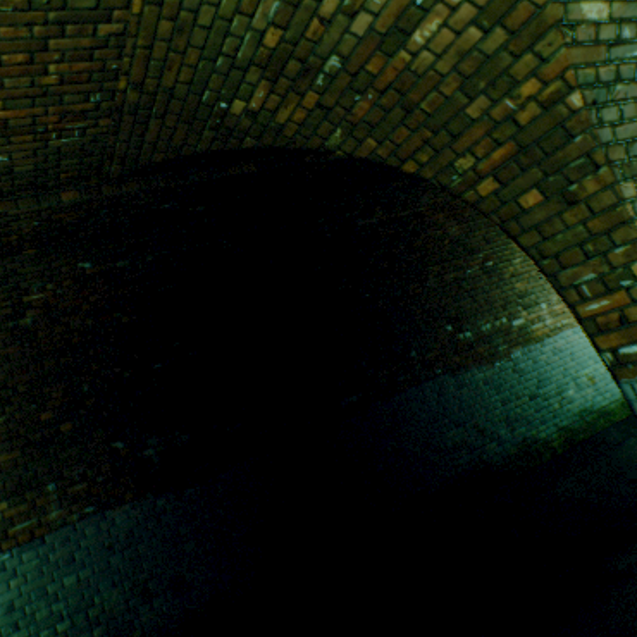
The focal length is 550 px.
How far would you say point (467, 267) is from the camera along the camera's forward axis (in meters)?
8.79

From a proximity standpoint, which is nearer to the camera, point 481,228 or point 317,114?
point 317,114

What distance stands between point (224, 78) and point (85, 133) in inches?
41.0

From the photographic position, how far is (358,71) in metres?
2.96

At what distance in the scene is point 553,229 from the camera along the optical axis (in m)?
3.07

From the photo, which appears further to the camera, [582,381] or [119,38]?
[582,381]

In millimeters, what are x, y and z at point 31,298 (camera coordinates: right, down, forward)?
(-2845, -211, 5141)

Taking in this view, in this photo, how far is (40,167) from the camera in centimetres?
357

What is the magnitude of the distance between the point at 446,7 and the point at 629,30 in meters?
0.89

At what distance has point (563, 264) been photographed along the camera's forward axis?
3124 millimetres

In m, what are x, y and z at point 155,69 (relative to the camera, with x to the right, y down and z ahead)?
(-0.96, -1.47, 3.01)

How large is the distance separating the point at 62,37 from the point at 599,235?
288 centimetres

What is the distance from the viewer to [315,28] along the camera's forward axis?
2757 millimetres

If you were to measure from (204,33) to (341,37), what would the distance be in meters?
0.74

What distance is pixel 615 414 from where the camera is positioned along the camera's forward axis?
9.69 meters

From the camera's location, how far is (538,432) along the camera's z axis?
350 inches

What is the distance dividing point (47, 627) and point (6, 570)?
687 mm

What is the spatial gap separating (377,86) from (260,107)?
0.77 metres

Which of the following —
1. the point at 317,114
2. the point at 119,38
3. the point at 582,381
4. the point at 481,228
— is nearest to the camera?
the point at 119,38

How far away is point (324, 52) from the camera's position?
2.89 metres

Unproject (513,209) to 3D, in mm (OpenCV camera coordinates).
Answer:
(1065, -632, 3174)

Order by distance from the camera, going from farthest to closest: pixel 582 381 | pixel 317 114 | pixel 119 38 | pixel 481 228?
pixel 582 381, pixel 481 228, pixel 317 114, pixel 119 38

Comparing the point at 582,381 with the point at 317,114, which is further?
the point at 582,381
